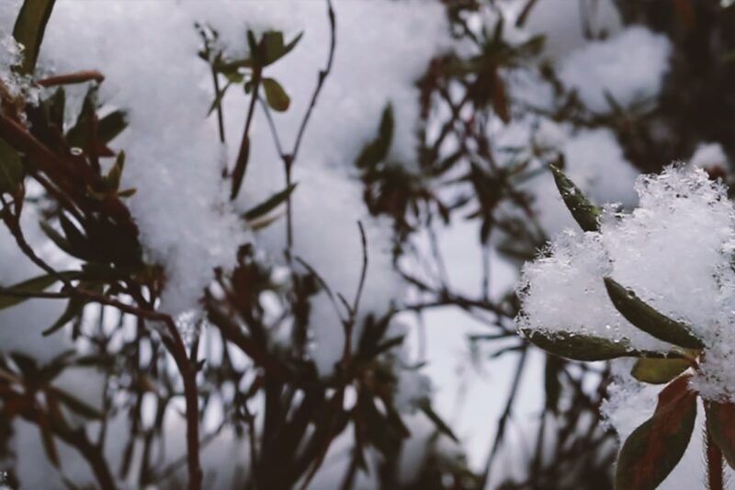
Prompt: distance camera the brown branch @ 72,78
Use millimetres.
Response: 548 millimetres

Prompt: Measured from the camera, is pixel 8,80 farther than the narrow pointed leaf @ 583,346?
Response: yes

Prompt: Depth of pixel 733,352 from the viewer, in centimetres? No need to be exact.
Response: 41 centimetres

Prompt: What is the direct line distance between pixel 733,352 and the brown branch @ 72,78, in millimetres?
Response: 301 millimetres

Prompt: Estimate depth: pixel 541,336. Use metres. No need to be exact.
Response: 0.42 metres

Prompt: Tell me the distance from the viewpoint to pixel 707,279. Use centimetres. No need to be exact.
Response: 42 centimetres

